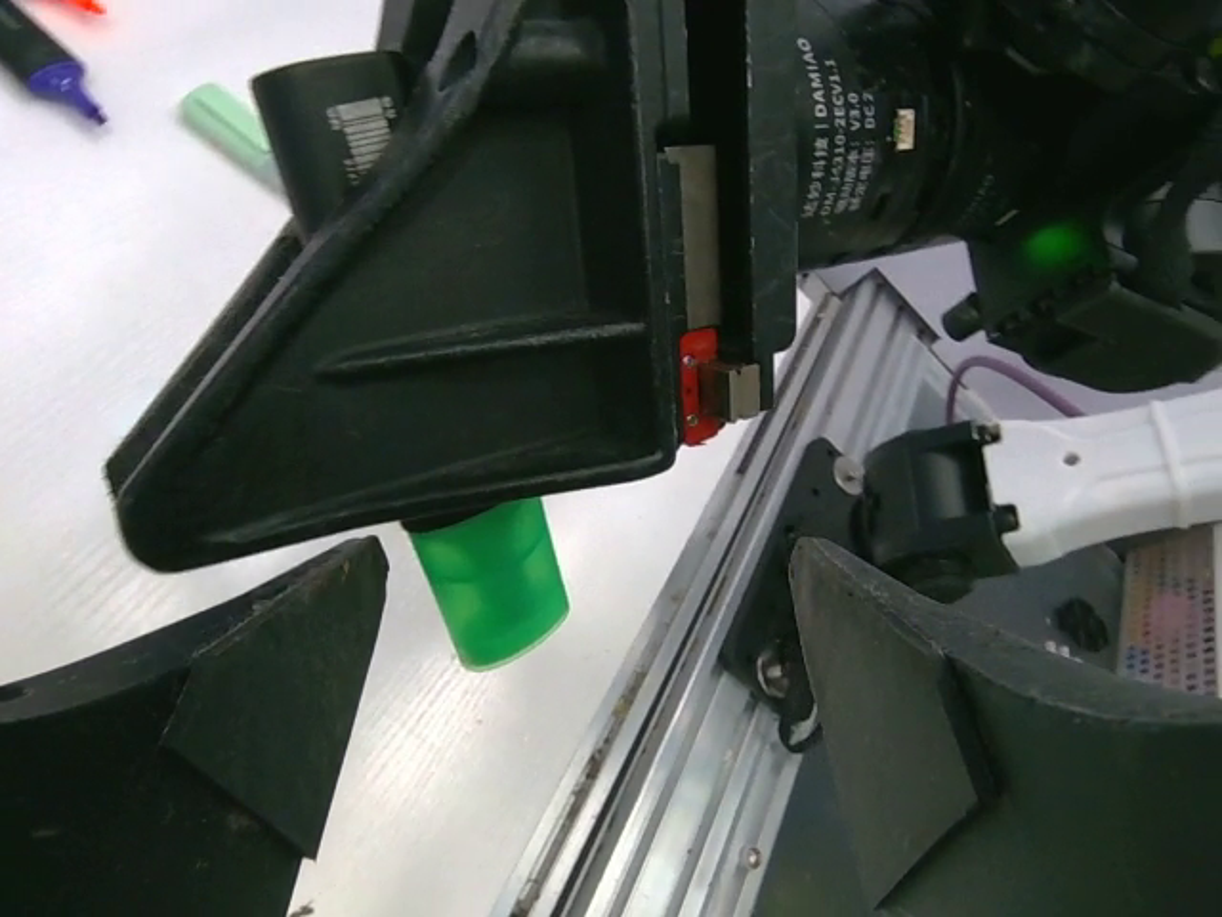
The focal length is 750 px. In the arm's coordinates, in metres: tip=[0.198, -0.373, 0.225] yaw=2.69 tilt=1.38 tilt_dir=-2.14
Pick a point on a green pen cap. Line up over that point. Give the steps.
Green pen cap: at (489, 564)
Where the gripper would land: (334, 703)
Error right in the picture ≈ -0.021 m (measured in the arm's xy plane; from this camera angle, the point appears right of the landing spot)
Error up in the picture ≈ -0.007 m (measured in the arm's xy plane; from this camera angle, the point appears above the landing spot)
Picture right, in the arm's axes = (cos(yaw), sin(yaw)) = (cos(2.69), sin(2.69)) = (-0.900, 0.436)
Picture up, in the arm's axes = (-sin(yaw), cos(yaw)) = (-0.436, -0.900)
Move = error right * picture right + error up * picture up = -0.021 * (-0.900, 0.436) + (-0.007) * (-0.436, -0.900) = (0.022, -0.003) m
Goal = tip + move = (0.198, -0.373) + (0.022, -0.003) = (0.220, -0.376) m
Length of the move = sqrt(0.022^2 + (-0.003)^2) = 0.022 m
Lined up to begin with (within 0.02 m)? 0.022 >= 0.02, so no
